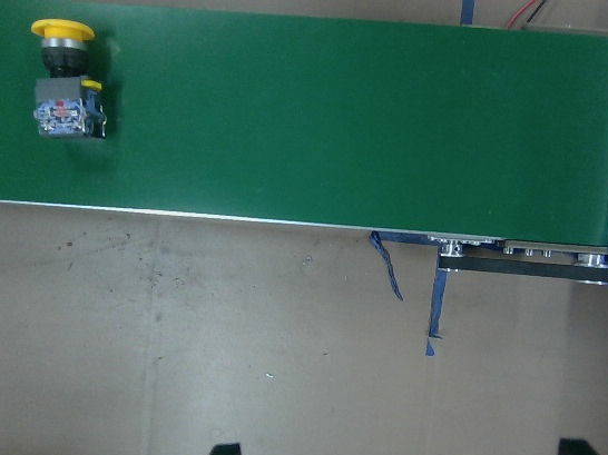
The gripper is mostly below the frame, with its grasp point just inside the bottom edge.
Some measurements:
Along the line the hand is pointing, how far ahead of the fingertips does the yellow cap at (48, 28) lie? 22.9 cm
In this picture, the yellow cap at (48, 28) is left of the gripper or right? left
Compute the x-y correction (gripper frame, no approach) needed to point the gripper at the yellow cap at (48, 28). left by 23.3 cm, then up by 20.4 cm
